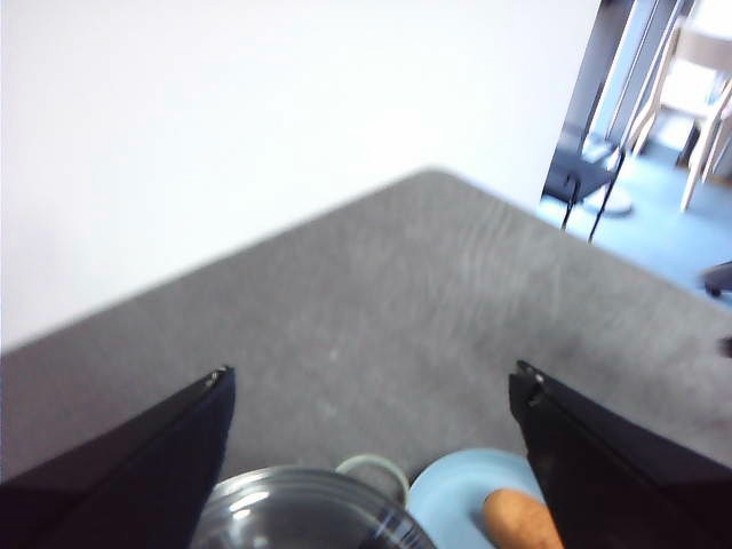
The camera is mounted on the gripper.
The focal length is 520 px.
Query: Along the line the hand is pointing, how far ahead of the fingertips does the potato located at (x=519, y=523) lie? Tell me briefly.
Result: Approximately 262 mm.
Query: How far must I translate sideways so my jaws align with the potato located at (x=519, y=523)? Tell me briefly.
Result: Roughly 136 mm to the right.
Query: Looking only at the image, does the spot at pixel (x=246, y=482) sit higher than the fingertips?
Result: No.
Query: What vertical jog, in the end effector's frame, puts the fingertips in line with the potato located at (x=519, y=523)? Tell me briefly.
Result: 318 mm down in the tool frame.
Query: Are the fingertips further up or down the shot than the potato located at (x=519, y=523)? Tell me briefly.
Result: In the shot, the fingertips appear further up.
